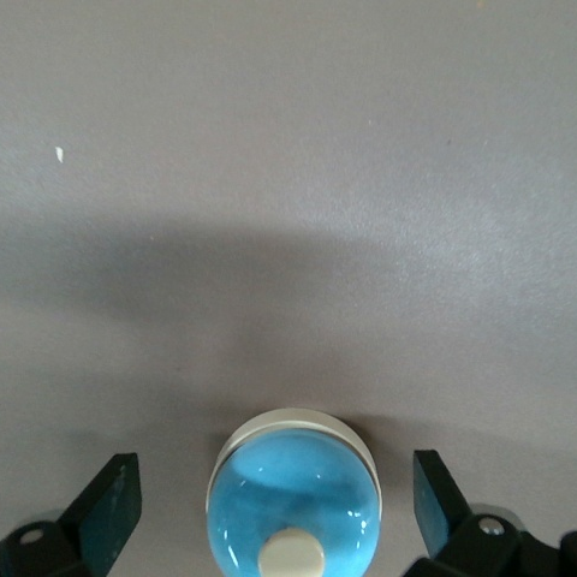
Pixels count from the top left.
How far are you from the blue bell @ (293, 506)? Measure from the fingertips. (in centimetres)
2.5
